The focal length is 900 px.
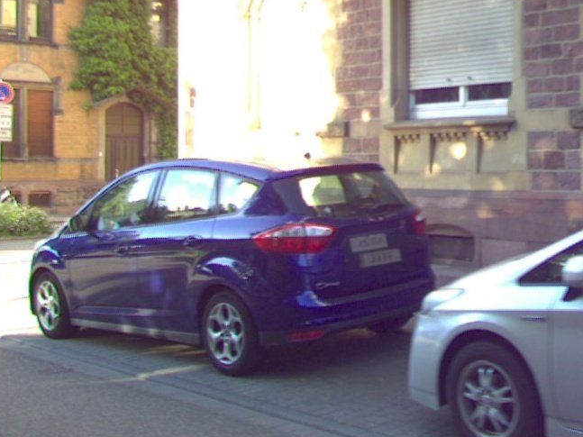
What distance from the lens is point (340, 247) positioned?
669cm

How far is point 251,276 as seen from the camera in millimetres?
6712

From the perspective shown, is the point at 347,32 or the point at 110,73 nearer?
the point at 347,32

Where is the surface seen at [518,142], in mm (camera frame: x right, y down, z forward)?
(2277, -731, 8853)

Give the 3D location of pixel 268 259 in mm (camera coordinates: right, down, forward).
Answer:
(-128, 271, 6526)

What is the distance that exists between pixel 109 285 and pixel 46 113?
2348cm

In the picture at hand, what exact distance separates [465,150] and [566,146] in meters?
1.39

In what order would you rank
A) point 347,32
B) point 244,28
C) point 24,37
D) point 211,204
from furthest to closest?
point 24,37 → point 244,28 → point 347,32 → point 211,204

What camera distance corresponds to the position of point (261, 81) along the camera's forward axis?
1312 centimetres

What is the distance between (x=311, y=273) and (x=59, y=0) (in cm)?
2579

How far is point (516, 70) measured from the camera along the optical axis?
8.82 metres

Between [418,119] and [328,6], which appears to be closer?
[418,119]

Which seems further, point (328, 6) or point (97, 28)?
point (97, 28)

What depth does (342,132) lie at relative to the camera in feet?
36.0

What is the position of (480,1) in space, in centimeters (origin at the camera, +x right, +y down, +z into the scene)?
(203, -229, 946)

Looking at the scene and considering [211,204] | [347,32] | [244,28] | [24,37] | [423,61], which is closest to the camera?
[211,204]

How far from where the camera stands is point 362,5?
1064 centimetres

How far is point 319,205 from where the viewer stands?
6.66 meters

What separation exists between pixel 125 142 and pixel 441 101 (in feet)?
69.8

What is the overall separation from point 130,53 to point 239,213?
2525 centimetres

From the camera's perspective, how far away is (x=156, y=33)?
108 ft

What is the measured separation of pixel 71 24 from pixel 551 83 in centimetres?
2429

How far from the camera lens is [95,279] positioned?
823 centimetres
